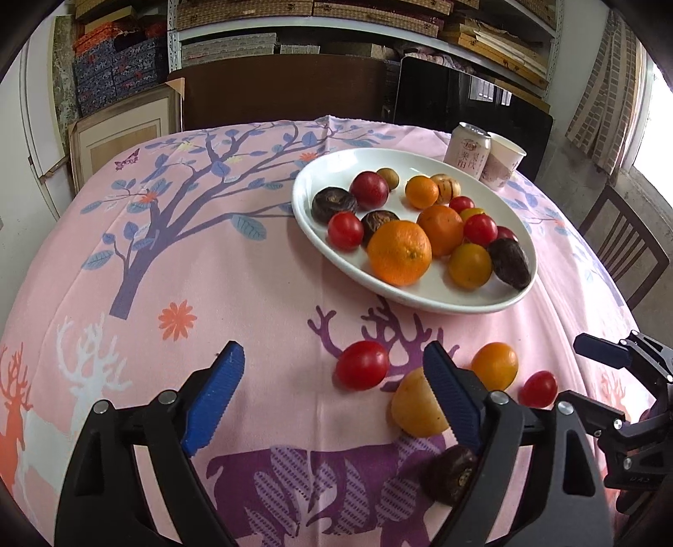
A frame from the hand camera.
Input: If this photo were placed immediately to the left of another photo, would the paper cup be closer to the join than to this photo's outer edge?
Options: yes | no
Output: yes
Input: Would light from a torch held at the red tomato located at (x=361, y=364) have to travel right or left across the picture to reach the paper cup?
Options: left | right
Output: right
